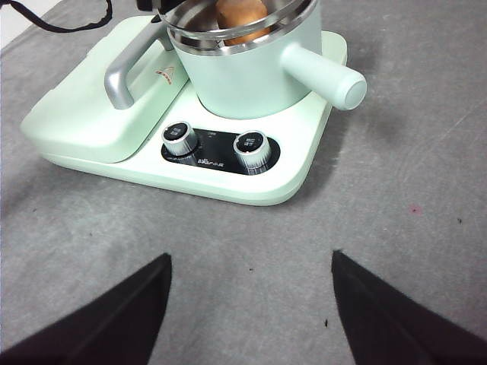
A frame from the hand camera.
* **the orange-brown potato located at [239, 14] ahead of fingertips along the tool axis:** 27.7 cm
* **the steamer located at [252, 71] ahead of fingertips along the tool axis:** 23.5 cm
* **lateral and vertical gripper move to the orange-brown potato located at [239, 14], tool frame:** 1.1 cm left, then 10.3 cm up
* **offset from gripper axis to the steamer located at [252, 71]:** 0.2 cm right, then 5.1 cm up
